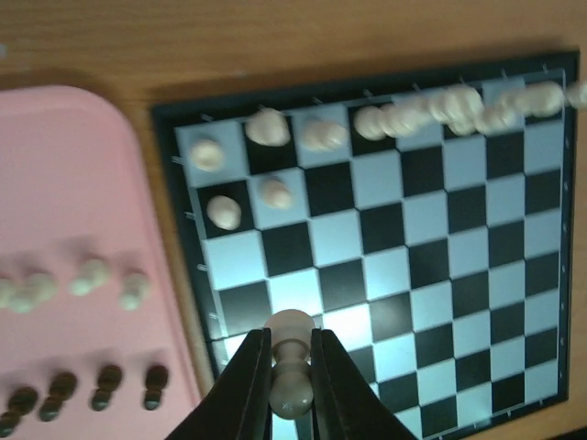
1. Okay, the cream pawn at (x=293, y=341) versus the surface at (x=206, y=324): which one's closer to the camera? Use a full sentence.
Of the cream pawn at (x=293, y=341) and the surface at (x=206, y=324), the shallower in depth is the cream pawn at (x=293, y=341).
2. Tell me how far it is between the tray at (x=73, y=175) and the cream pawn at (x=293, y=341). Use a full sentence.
The estimated distance from the cream pawn at (x=293, y=341) to the tray at (x=73, y=175) is 168 mm.
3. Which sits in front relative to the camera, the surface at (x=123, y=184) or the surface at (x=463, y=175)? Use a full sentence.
Of the two, the surface at (x=123, y=184) and the surface at (x=463, y=175), the one nearest the camera is the surface at (x=123, y=184).
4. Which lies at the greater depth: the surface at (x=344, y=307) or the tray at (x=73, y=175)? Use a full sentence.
Out of the surface at (x=344, y=307) and the tray at (x=73, y=175), the one further from the camera is the surface at (x=344, y=307).
